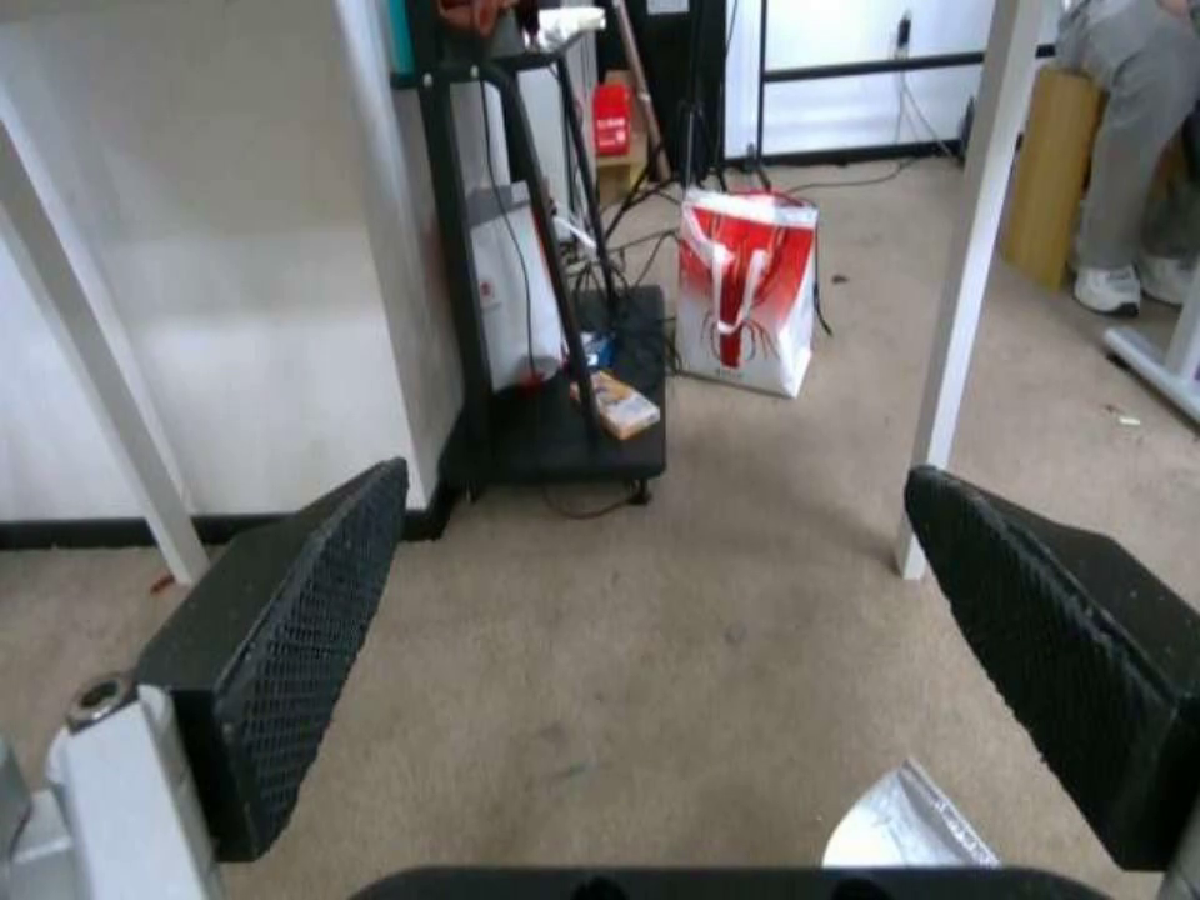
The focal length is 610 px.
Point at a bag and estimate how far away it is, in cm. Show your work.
Position in the image: (748, 245)
Edge pixels: (679, 291), (814, 296)
Span in the image = sqrt((814 - 679)^2 + (296 - 291)^2) = 135 px
True span: about 28.7 cm
Distance = focal length * true span / span in the image = 610 * 28.7 / 135 = 129.7 cm
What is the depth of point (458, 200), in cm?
96.2
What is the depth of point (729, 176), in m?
2.680
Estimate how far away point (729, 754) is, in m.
0.747
